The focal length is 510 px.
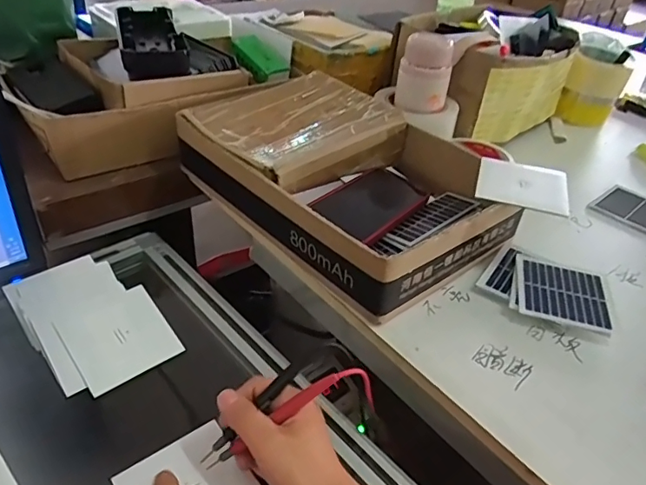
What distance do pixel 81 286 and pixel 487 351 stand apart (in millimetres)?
409

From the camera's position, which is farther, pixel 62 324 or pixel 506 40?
pixel 506 40

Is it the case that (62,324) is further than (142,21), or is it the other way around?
(142,21)

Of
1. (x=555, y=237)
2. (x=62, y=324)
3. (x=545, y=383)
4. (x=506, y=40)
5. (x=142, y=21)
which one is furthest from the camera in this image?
(x=142, y=21)

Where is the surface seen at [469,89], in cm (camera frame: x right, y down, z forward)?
(20.0, -21.0, 69.8)

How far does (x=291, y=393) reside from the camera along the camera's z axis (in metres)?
0.39

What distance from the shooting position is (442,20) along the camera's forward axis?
83.0 centimetres

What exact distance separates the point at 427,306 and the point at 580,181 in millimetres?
385

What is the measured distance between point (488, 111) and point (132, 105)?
46.9cm

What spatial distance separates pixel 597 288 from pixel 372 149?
29.3 centimetres

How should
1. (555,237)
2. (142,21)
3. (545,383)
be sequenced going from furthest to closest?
(142,21) > (555,237) > (545,383)

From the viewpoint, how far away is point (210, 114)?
2.064ft

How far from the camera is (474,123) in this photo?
0.72m

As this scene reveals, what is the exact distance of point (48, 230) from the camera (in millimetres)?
594

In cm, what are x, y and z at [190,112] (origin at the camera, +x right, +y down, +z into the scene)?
(-16.1, -15.8, 62.0)

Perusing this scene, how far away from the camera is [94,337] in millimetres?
489

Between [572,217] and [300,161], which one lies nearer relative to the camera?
[300,161]

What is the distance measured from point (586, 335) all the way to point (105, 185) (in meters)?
0.55

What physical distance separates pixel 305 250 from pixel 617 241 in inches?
14.90

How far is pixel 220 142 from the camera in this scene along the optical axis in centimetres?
56.1

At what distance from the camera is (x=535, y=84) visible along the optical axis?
72.1 cm

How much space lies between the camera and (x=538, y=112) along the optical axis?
31.61 inches

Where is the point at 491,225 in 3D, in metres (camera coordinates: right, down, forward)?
(0.167, -0.017, 0.505)
